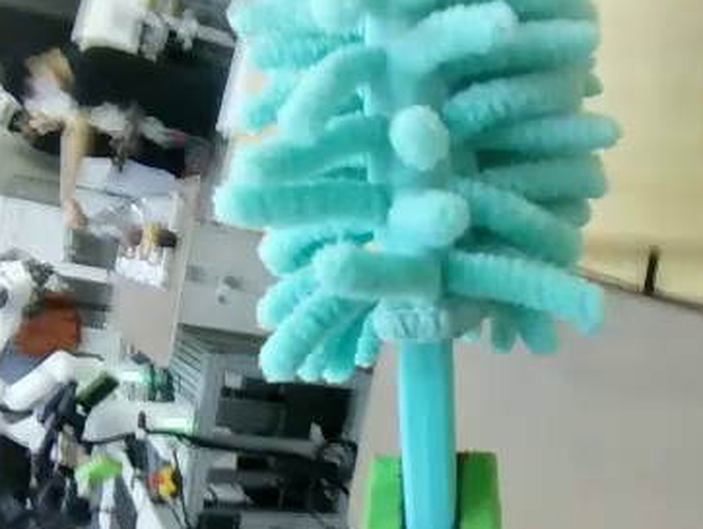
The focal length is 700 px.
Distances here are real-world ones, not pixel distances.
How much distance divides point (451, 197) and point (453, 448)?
0.142 ft

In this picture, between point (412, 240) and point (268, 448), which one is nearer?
point (412, 240)

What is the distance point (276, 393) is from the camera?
2.987 meters

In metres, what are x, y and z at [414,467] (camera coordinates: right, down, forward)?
(0.010, 0.034, 0.116)

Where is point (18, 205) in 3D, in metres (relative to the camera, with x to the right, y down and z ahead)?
(-2.895, -0.536, 5.644)

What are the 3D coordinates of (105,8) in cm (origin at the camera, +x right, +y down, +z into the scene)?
(-170.9, -175.6, 444.5)

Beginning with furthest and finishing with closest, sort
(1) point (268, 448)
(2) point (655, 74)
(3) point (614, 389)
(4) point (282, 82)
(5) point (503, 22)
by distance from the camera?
(1) point (268, 448)
(3) point (614, 389)
(2) point (655, 74)
(4) point (282, 82)
(5) point (503, 22)

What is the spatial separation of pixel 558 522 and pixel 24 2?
5.814 metres

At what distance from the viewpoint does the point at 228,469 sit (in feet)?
9.481

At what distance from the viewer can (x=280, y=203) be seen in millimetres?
110

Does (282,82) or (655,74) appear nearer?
(282,82)

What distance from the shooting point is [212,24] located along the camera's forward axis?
15.775 feet

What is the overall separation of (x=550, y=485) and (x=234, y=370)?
1.705 m

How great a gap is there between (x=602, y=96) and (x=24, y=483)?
21.48 inches

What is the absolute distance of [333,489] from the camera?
2.472 m

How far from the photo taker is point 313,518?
2.431 m

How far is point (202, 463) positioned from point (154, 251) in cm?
72.1

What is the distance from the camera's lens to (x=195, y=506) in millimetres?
2221

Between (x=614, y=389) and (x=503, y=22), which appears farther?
(x=614, y=389)

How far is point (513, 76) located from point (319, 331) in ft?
0.176

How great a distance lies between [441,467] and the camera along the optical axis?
0.377 feet

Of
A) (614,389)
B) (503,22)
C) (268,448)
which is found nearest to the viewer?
(503,22)

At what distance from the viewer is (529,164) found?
115 millimetres
